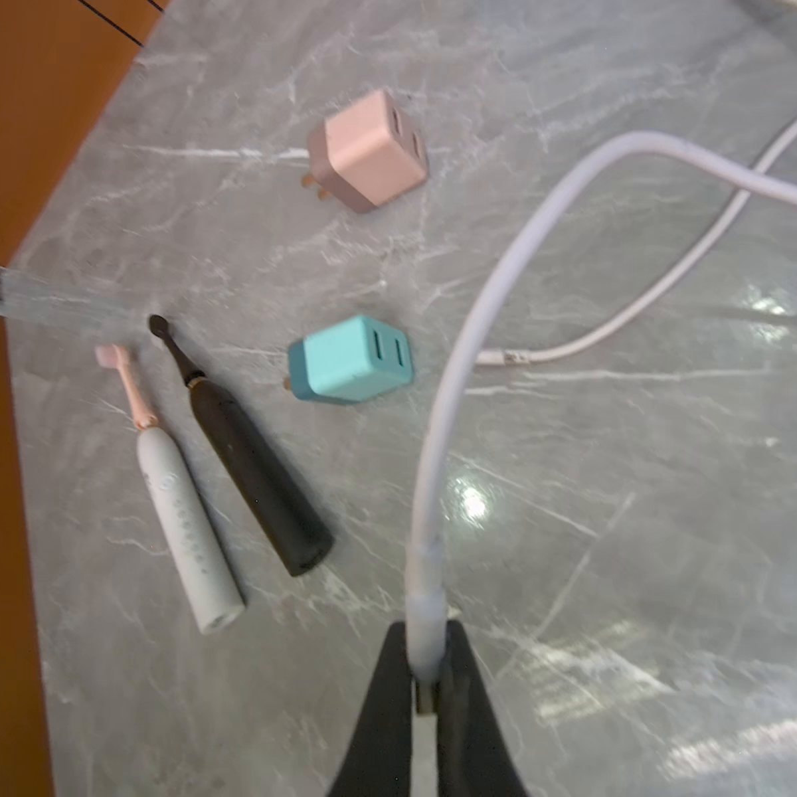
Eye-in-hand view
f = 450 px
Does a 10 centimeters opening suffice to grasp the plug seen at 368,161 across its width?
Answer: Yes
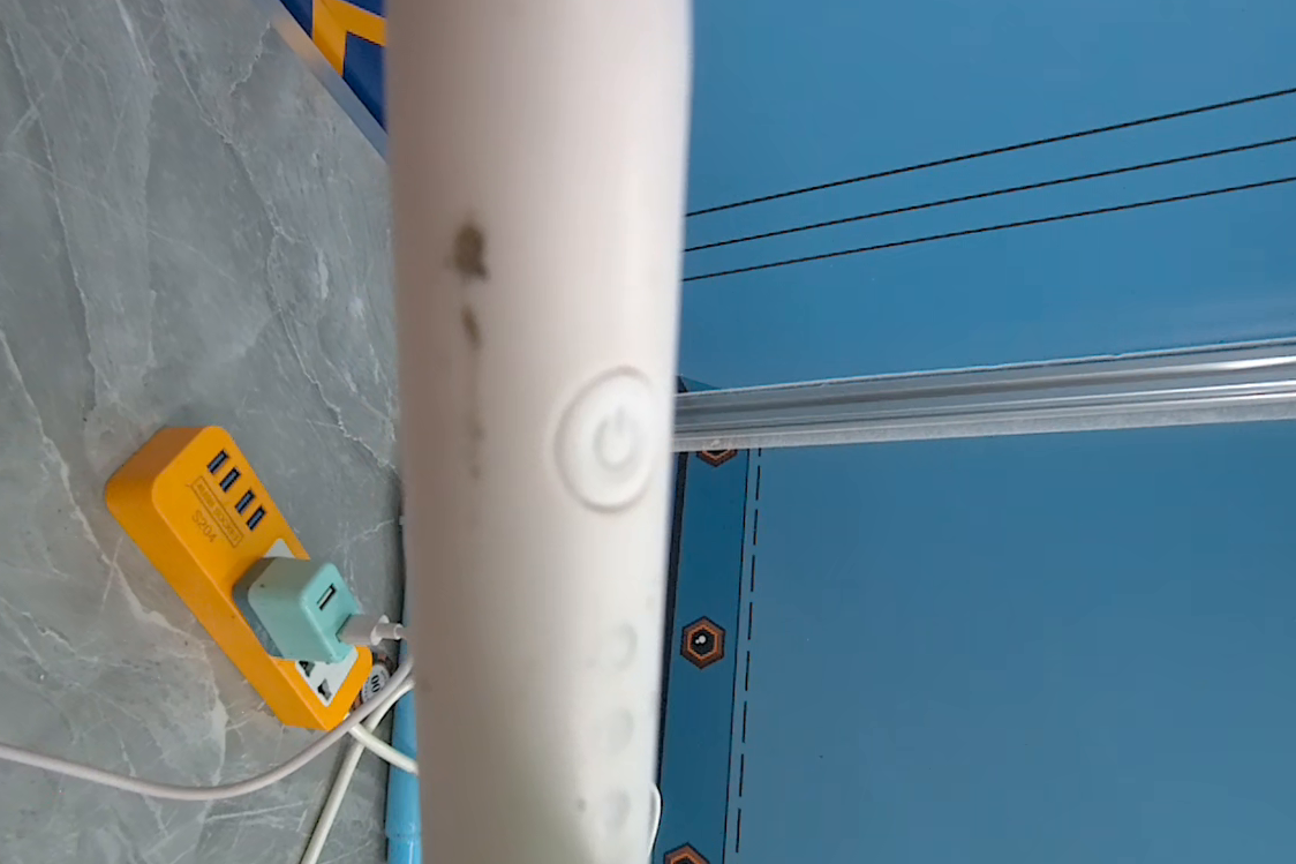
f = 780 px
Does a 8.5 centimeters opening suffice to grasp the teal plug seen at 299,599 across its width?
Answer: Yes
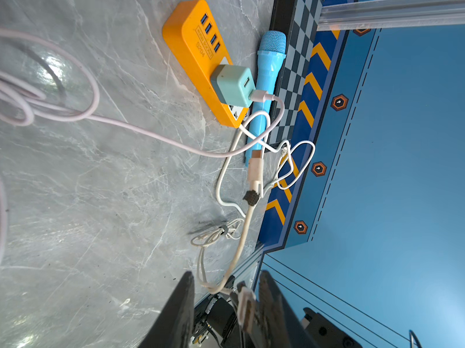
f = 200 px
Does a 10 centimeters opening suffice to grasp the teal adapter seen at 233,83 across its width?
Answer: Yes
